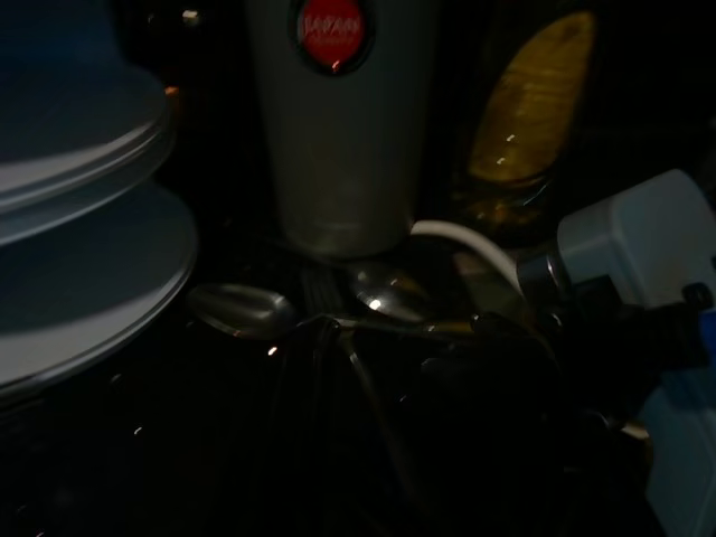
Can you tell how much farther the camera is from the grey cup near 340,122 than from the point at 6,216? Roughly is fine. Reply in plain English.
Answer: Approximately 0.09 metres.
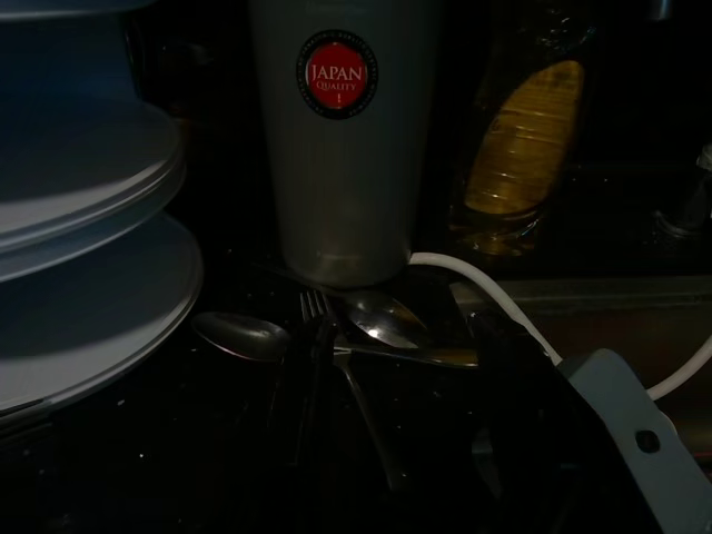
Can you tell how much farther the camera is from the point at 411,219 than from the point at 312,46? Roughly is fine. Reply in plain English.
Answer: Approximately 0.10 metres.
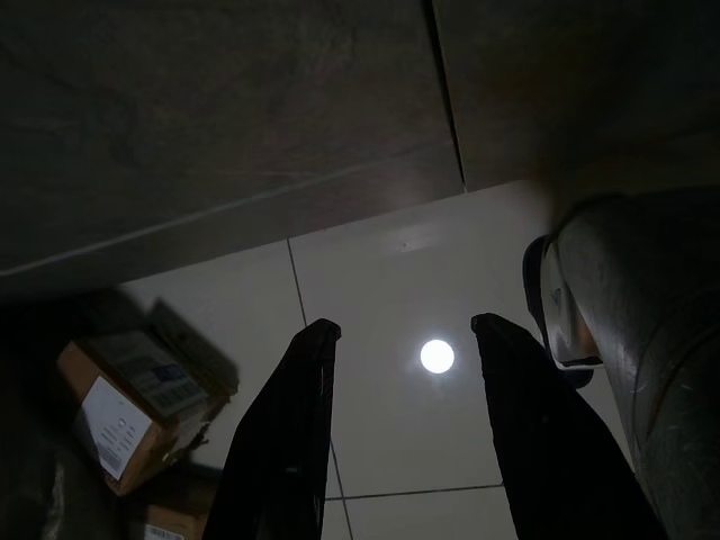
Can you tell how much farther the camera is from the cardboard box near 124,411 than from the point at 528,60? Roughly is fine. Reply in plain English.
Answer: Approximately 0.37 metres.
